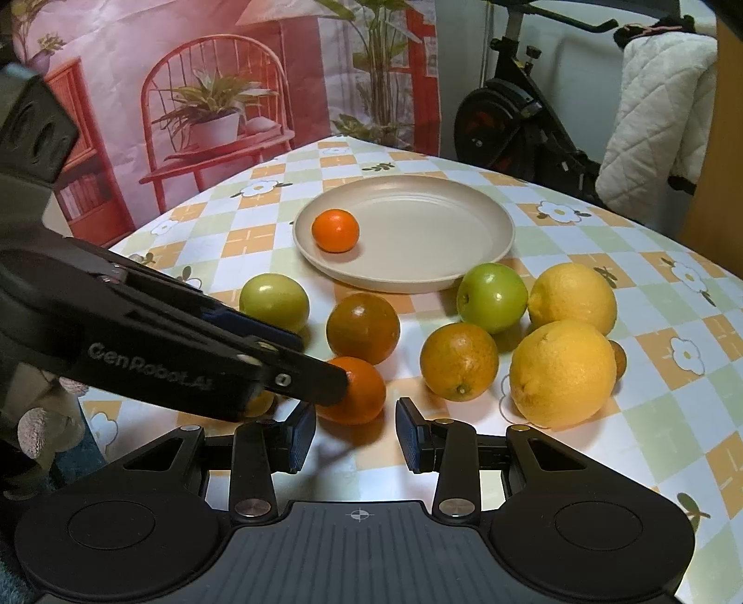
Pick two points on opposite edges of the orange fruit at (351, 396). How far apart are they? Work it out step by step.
Actual size ≈ 3.3 cm
Opposite edges: (344, 424), (362, 360)
Size in the image = √((362 - 344)² + (424 - 360)²) = 66 px
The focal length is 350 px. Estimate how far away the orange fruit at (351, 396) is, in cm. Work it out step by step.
Depth = focal length · actual size / size in the image = 350 · 3.3 / 66 = 17.5 cm
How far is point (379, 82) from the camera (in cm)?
86.2
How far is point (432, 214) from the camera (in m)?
0.33
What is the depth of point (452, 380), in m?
0.17
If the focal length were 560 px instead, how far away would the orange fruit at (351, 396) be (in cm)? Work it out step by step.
Depth = focal length · actual size / size in the image = 560 · 3.3 / 66 = 28.0 cm
